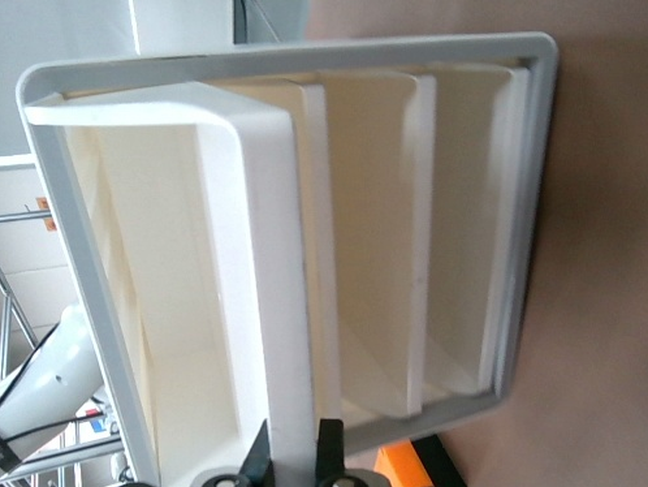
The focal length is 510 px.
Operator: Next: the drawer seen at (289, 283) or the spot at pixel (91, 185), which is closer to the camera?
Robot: drawer seen at (289, 283)
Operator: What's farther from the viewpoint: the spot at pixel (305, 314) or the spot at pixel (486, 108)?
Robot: spot at pixel (486, 108)
